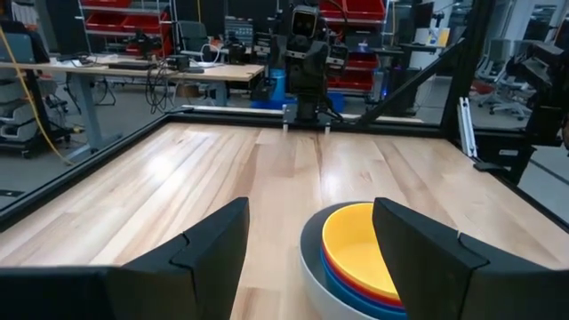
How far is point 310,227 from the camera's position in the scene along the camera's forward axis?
0.288 meters

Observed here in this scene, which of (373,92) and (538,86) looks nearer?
(538,86)

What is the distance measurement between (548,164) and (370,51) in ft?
7.329

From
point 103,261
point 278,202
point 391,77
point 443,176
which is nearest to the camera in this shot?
point 103,261

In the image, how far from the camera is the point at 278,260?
32.6cm

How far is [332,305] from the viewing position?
8.61 inches

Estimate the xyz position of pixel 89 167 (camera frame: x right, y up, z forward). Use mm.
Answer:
(-345, -9, 498)

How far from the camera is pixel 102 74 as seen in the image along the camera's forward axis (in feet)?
6.722

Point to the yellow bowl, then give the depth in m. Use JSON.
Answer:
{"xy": [356, 253], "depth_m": 0.284}

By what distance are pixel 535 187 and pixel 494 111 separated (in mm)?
2090

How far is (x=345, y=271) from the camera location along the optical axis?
223 millimetres

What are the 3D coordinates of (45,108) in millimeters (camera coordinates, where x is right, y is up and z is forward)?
(-2234, 498, 2638)

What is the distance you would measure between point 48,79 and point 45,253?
10.078 feet

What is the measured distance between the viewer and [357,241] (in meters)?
0.298

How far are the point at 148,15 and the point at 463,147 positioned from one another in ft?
15.472

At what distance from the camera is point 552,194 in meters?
2.243

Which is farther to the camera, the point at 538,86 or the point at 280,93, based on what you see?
the point at 280,93

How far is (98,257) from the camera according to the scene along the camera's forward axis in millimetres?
314
